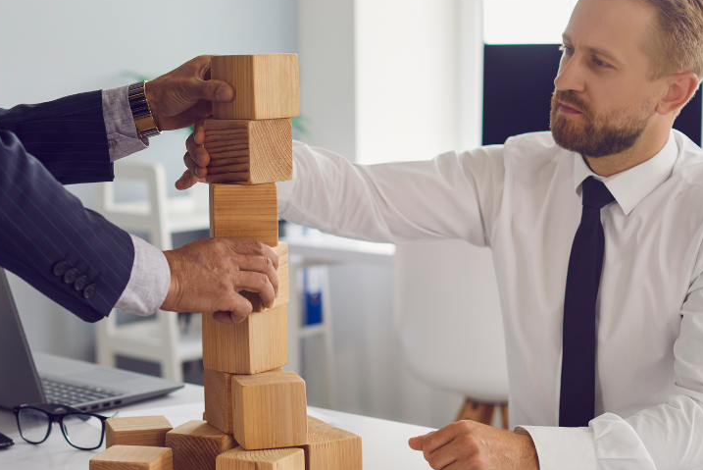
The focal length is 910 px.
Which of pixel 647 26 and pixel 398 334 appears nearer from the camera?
pixel 647 26

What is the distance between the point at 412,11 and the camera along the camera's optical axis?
3.80m

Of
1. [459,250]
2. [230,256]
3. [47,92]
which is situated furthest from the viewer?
[47,92]

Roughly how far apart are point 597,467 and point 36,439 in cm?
72

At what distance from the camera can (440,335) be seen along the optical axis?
2419mm

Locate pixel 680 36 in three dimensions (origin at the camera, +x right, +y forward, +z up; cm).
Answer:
(51, 142, 30)

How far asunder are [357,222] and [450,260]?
0.84 meters

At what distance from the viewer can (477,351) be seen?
7.76ft

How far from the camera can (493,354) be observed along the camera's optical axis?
235 centimetres

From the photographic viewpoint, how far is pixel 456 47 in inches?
159

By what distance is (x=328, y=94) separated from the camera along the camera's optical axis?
3.71 m

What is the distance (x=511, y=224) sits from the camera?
152cm

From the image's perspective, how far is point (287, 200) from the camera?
1.45m

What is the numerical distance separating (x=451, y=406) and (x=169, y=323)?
45.8 inches

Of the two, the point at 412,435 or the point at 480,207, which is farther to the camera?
the point at 480,207

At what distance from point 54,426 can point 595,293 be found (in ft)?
2.64

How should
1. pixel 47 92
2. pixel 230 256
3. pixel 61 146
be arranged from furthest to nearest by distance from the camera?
pixel 47 92 → pixel 61 146 → pixel 230 256

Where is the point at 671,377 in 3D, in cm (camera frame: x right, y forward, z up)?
(45, 132, -20)

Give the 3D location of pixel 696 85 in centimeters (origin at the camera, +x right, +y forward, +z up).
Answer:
(55, 147, 24)

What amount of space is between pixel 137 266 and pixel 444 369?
168 centimetres

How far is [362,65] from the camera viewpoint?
3.64 m

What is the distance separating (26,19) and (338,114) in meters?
1.28

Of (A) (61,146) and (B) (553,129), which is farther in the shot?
(B) (553,129)
